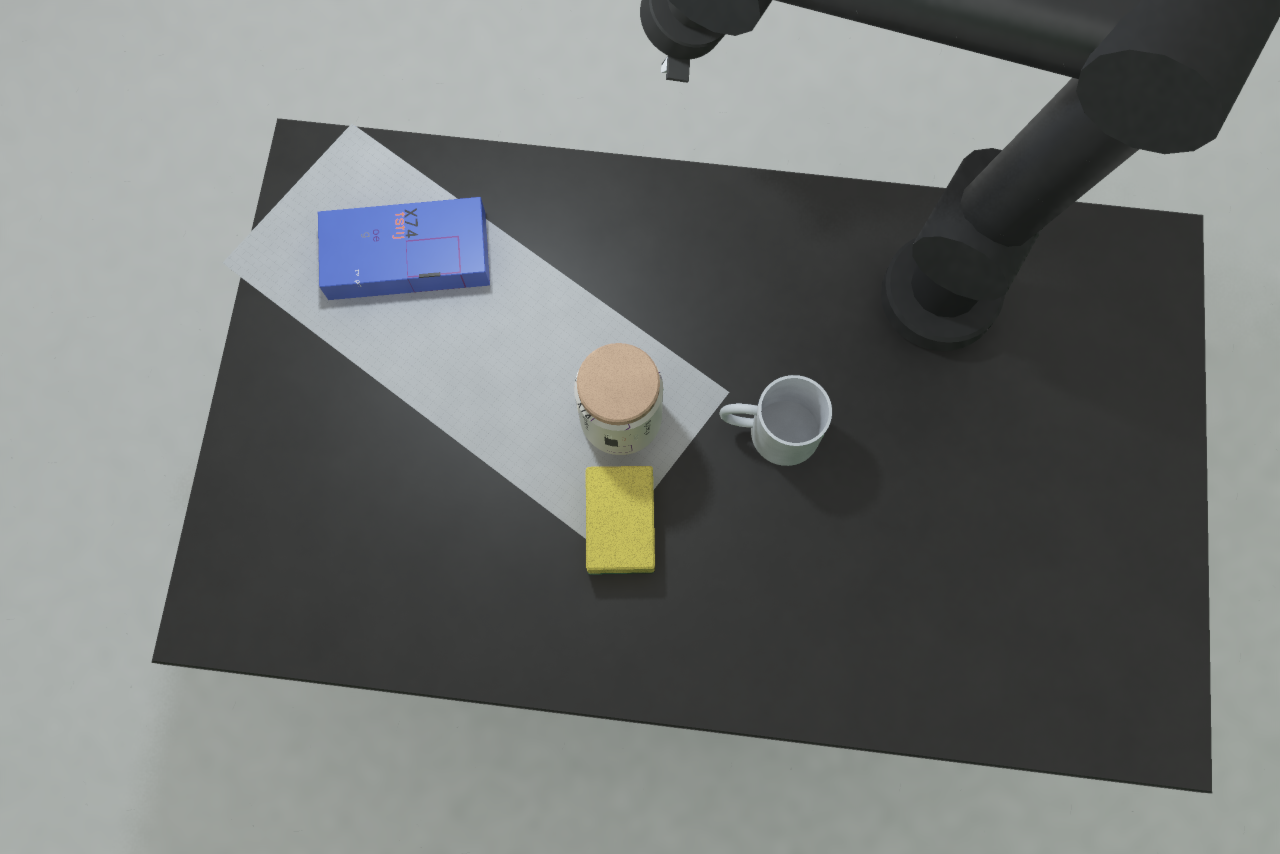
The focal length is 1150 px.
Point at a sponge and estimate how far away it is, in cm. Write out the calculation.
Location: (620, 520)
Edges: (620, 466), (620, 573)
Apparent size = 573 - 466 = 107 px
True size ≈ 11.0 cm
Distance = focal length · true size / apparent size = 1150 · 11.0 / 107 = 118.2 cm
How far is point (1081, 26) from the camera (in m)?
0.768
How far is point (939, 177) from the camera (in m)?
2.004
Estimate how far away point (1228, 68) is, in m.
0.727
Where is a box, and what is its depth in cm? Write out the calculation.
Location: (403, 248)
Edges: (319, 256), (486, 241)
Apparent size = √((486 - 319)² + (256 - 241)²) = 168 px
True size ≈ 18.2 cm
Distance = focal length · true size / apparent size = 1150 · 18.2 / 168 = 124.6 cm
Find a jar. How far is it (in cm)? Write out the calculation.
Location: (619, 398)
Edges: (575, 399), (662, 399)
Apparent size = 662 - 575 = 87 px
True size ≈ 8.4 cm
Distance = focal length · true size / apparent size = 1150 · 8.4 / 87 = 111.0 cm
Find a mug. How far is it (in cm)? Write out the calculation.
Location: (786, 418)
Edges: (754, 444), (813, 381)
Apparent size = √((813 - 754)² + (444 - 381)²) = 86 px
True size ≈ 8.9 cm
Distance = focal length · true size / apparent size = 1150 · 8.9 / 86 = 119.0 cm
